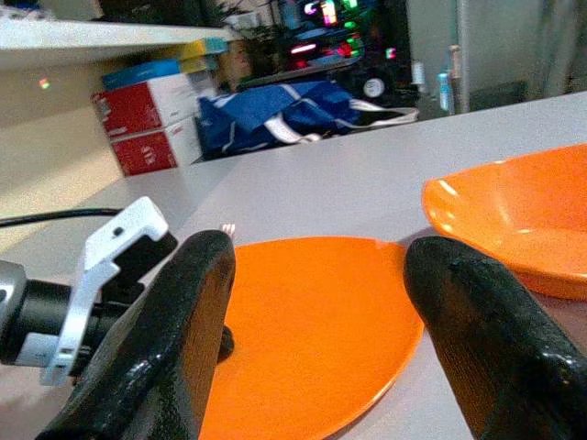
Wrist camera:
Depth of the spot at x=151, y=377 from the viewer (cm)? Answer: 5.5
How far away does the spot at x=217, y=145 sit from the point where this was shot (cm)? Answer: 94.0
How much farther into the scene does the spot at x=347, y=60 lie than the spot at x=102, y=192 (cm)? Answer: 23.0
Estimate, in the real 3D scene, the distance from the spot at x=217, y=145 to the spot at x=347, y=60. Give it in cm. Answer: 44.4
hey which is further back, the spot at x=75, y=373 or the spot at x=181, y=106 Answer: spot at x=181, y=106
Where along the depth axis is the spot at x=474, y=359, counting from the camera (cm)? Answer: 7.0
